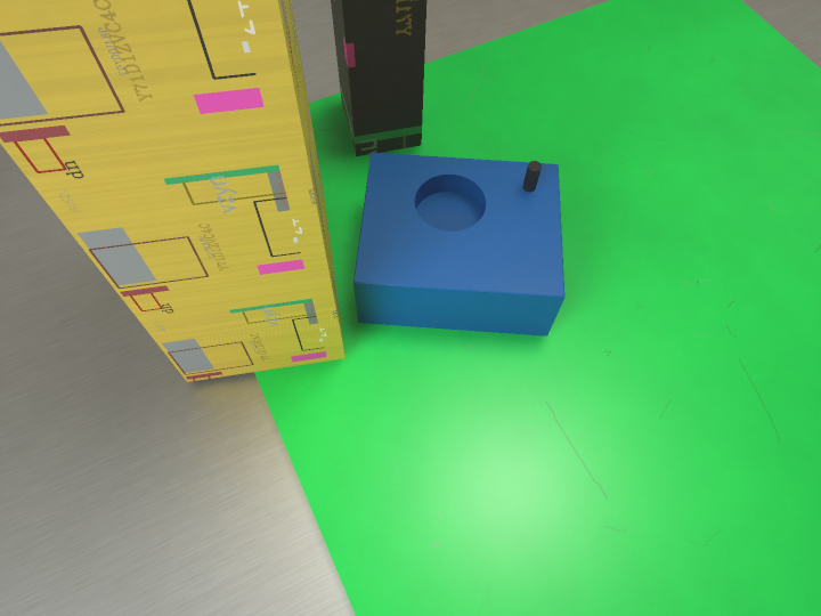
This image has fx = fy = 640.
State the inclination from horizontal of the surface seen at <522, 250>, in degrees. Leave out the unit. 0
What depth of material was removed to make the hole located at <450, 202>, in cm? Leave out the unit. 1.3
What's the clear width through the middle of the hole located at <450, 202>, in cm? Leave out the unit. 3.3
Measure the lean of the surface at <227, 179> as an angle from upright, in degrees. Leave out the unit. 0
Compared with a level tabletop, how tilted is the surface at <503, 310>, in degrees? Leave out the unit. 90
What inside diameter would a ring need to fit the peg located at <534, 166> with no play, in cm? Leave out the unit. 0.6
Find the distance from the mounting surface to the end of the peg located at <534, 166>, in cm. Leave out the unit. 1.4
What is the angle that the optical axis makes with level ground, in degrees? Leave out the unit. 61
